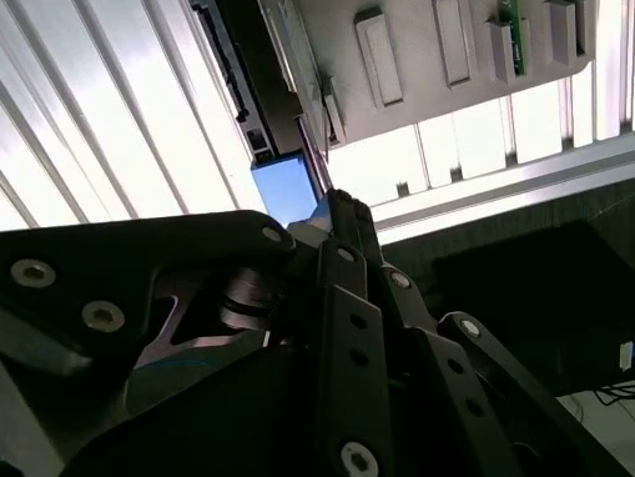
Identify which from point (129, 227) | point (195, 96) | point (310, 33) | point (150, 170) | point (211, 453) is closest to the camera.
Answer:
point (211, 453)

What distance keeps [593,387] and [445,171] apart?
1.00 metres

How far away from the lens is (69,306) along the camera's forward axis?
73 mm

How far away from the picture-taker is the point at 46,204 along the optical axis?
36.7 cm

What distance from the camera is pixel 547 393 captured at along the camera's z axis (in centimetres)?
10.4

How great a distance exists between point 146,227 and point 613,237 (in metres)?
1.48

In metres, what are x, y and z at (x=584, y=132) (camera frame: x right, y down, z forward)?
(0.186, -0.073, 0.347)

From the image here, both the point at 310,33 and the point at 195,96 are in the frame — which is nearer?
the point at 310,33

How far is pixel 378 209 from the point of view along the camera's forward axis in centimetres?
37.6

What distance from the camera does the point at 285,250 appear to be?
0.11m

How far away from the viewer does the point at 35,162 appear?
35.0cm

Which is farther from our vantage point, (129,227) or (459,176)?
(459,176)

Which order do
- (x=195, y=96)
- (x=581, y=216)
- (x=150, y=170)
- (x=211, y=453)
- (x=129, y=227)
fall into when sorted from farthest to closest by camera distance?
(x=581, y=216)
(x=150, y=170)
(x=195, y=96)
(x=129, y=227)
(x=211, y=453)

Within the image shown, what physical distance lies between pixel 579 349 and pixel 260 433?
115.1cm

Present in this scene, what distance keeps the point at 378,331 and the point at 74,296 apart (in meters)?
0.05

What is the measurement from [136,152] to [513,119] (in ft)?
0.86

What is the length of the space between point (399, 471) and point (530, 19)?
30.5cm

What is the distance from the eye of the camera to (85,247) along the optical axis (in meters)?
0.08

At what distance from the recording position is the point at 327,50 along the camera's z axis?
30.7cm

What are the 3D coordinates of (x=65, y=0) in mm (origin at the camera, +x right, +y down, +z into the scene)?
(-153, -144, 297)

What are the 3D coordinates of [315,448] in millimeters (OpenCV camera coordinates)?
(0, 28, 64)

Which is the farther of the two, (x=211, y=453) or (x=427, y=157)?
(x=427, y=157)

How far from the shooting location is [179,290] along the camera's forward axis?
98 millimetres
